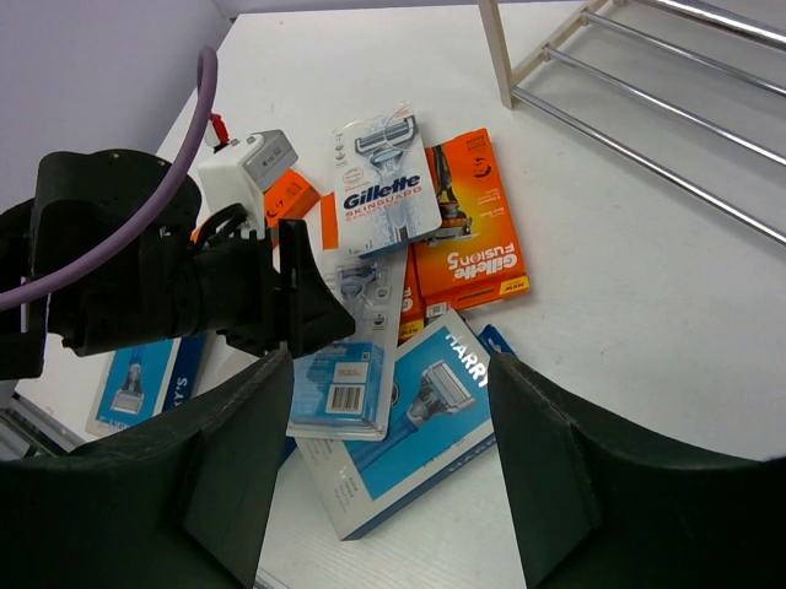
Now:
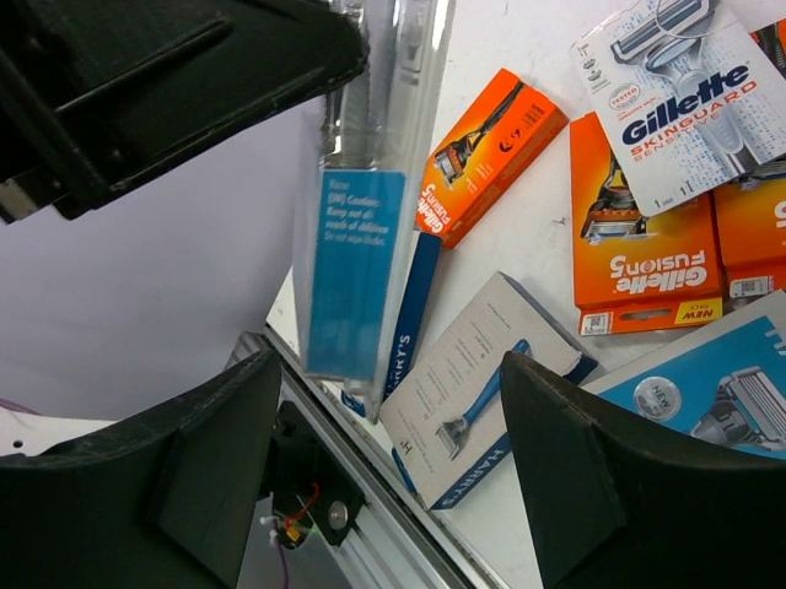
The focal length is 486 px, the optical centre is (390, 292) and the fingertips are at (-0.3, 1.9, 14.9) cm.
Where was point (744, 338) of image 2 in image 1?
[434, 342]
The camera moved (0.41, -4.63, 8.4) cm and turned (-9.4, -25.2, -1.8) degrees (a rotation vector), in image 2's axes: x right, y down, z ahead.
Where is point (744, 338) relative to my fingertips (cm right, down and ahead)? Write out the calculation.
Match in image 1: (434, 342)
Lens distortion: too large to triangulate
Depth ≈ 28.9 cm
Right of the camera ≈ 21.4 cm
Down from the camera ≈ 2.7 cm
Offset = (right, down, depth) − fingertips = (21.4, 2.7, 28.9) − (-0.3, 1.9, 14.9) = (21.7, 0.8, 14.0) cm
Is that point where the fingertips would close? no
